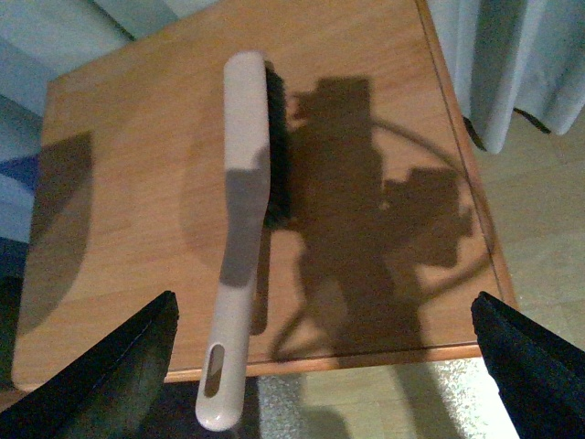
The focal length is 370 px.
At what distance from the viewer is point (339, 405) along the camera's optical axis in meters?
0.74

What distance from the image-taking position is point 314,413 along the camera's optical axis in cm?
75.0

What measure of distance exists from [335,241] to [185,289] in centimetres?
14.5

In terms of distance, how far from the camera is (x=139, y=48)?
455 mm

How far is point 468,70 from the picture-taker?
0.58 meters

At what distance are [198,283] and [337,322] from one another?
0.13 metres

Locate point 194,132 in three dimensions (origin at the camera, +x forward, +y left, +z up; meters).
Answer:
(0.380, 0.103, 0.096)

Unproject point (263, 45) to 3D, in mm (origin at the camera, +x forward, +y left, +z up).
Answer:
(381, 30, 188)

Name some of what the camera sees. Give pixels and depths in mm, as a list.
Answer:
- brush (245, 209): 281 mm

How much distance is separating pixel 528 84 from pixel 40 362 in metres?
0.80

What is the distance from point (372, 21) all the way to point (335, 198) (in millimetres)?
180

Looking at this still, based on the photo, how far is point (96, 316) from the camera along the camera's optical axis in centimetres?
35.9

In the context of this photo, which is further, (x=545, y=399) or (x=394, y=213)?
(x=394, y=213)

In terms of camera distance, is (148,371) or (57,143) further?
(57,143)

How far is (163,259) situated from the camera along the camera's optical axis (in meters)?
0.35

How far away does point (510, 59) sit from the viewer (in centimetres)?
48.7

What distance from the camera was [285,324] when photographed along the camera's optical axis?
296 millimetres

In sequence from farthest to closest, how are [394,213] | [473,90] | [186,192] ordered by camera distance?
[473,90]
[186,192]
[394,213]
